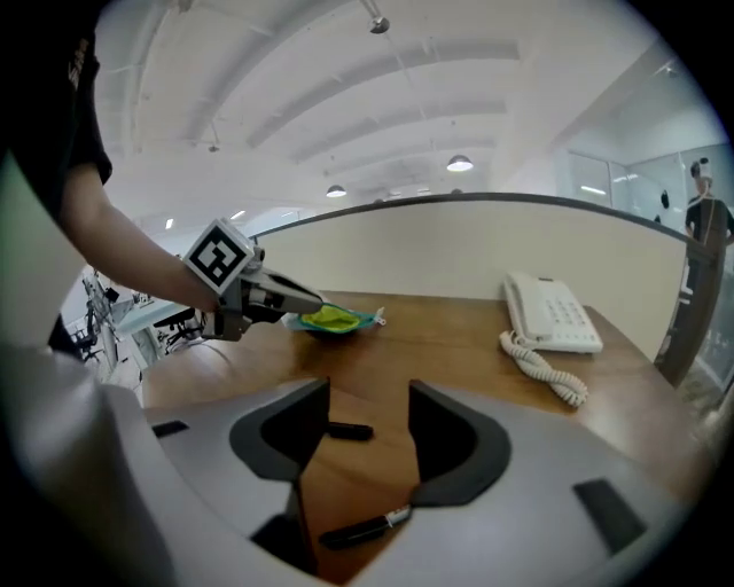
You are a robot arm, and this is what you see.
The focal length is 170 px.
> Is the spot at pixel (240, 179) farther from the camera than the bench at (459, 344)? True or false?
true
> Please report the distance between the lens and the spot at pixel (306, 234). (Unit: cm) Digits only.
59.9
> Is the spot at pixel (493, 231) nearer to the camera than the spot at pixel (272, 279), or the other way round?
spot at pixel (272, 279)
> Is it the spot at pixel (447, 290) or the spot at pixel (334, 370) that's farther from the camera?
spot at pixel (447, 290)
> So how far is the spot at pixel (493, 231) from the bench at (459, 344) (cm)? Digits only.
30.2
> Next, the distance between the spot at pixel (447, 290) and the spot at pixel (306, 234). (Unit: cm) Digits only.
51.7
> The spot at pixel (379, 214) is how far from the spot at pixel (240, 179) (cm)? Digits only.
433.3
